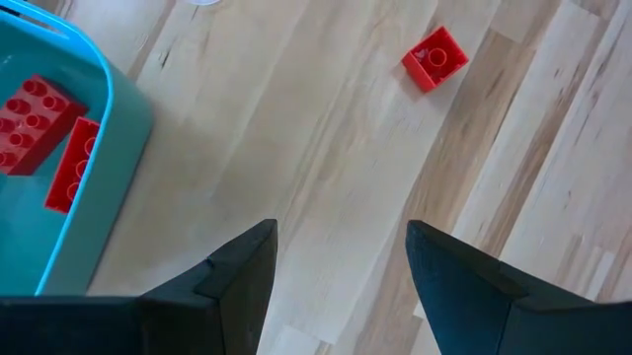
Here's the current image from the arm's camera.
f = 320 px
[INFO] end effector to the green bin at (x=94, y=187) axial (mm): 65
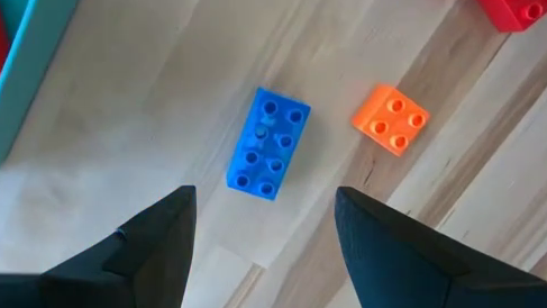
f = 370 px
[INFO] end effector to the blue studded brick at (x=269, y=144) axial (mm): 110
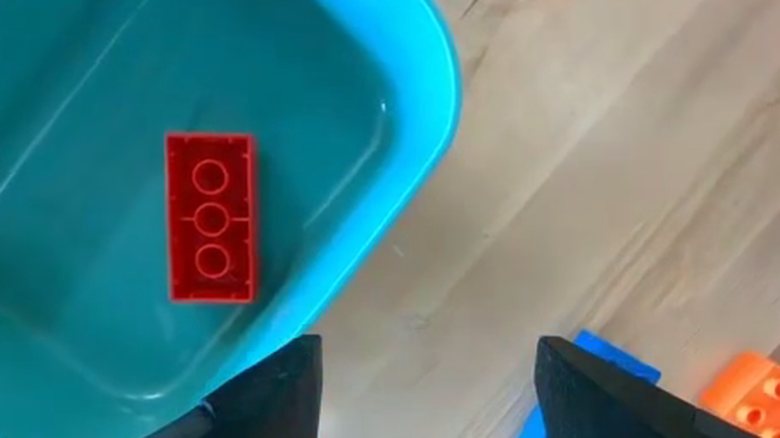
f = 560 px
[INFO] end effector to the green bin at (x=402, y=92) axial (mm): 128
